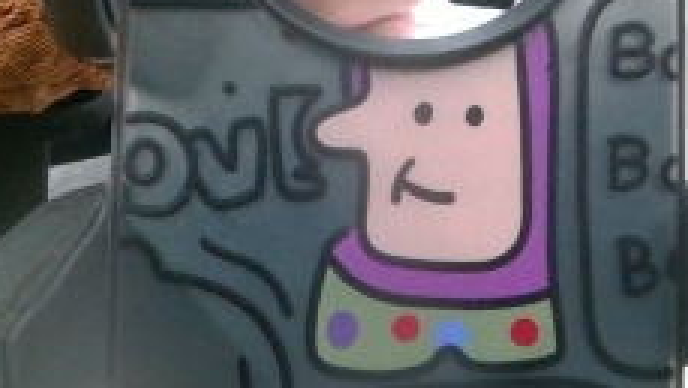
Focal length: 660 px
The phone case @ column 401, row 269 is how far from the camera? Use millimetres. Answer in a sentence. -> The camera is separated from the phone case @ column 401, row 269 by 78 millimetres.
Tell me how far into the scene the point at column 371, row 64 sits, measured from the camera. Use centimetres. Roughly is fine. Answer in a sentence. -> The distance between the lens and the point at column 371, row 64 is 8 centimetres.
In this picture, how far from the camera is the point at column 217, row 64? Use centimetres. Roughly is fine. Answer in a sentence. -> The range from the camera to the point at column 217, row 64 is 8 centimetres.
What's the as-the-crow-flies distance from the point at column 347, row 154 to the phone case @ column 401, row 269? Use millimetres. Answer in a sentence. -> The phone case @ column 401, row 269 lies at a distance from the point at column 347, row 154 of about 15 millimetres.
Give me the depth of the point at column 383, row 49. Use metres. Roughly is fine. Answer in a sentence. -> The depth of the point at column 383, row 49 is 0.08 metres.
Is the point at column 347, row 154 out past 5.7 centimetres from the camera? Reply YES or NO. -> YES
